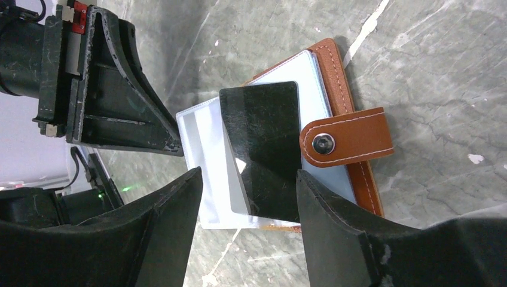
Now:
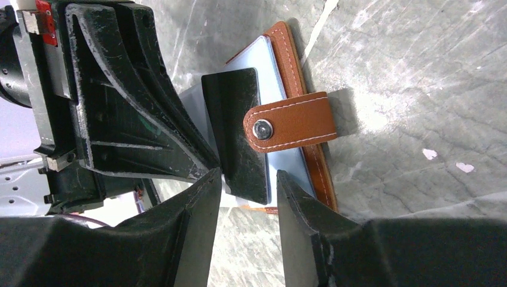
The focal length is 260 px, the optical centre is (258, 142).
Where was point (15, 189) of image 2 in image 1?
out of view
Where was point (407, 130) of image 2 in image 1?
[452, 138]
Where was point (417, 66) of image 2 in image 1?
[461, 80]
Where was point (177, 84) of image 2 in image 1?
[173, 103]
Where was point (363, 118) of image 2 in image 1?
[403, 129]
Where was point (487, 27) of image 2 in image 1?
out of view
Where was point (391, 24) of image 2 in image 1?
[433, 45]
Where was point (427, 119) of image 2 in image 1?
[472, 127]
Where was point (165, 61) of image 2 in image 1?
[156, 80]
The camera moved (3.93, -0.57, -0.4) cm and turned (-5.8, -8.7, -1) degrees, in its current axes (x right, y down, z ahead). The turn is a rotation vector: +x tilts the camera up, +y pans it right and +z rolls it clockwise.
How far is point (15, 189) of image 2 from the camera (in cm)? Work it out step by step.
Same point in image 1: out of view, so can't triangulate
Depth by eye ≈ 36.2 cm
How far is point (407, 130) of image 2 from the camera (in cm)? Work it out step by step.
Same point in image 1: (452, 138)
Lens distortion: small
Without the rotation = (452, 138) rotated by (5.8, 8.7, 1) degrees = (524, 113)
Shift in x = 524 − 407 = 117 px
Pixels from centre = 524 − 258 = 266 px
Depth = (focal length × move right − pixels from centre × move ahead) / shift = (260 × 3.93 − 266 × (-0.4)) / 117 = (1021.8 − (-106.4)) / 117 = 1128.2 / 117 = 9.6 cm
